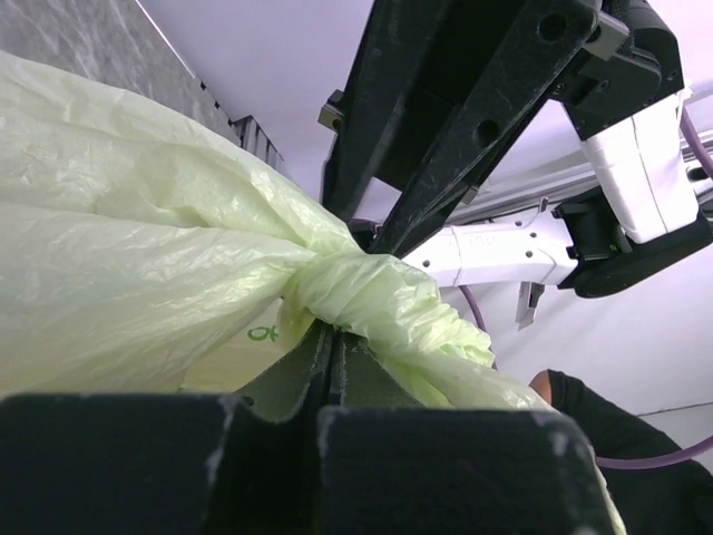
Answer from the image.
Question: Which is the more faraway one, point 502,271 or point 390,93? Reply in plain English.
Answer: Ranking point 502,271 and point 390,93 by depth, the farther comes out as point 502,271.

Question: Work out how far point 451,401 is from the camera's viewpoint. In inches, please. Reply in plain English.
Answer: From where the picture was taken, point 451,401 is about 4.3 in away.

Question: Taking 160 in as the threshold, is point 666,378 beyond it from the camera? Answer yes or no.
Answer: no

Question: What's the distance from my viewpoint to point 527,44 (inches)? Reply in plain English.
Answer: Looking through the camera, point 527,44 is about 4.8 in away.

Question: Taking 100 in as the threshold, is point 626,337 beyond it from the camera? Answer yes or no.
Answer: no

